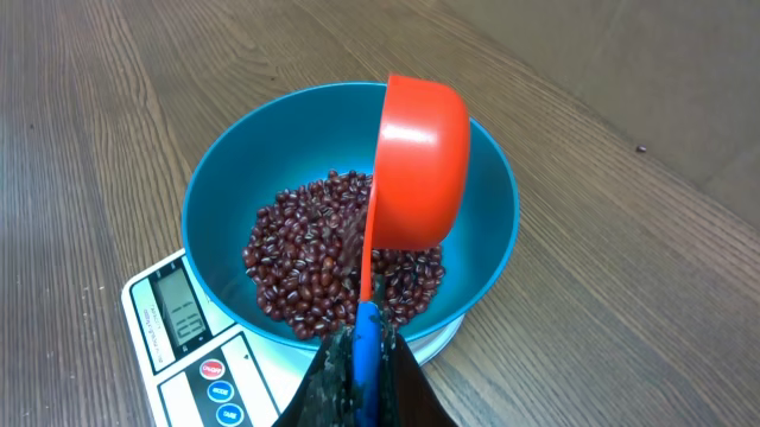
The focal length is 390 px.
Distance from the fingertips to the white scale seen at (222, 375): 16.7 centimeters.
Per the wrist feed, pointing the jaws at the bowl seen at (306, 135) needs a move up.
The side offset from the fingertips to the scoop seen at (423, 138) works out to 1.5 centimeters to the right.
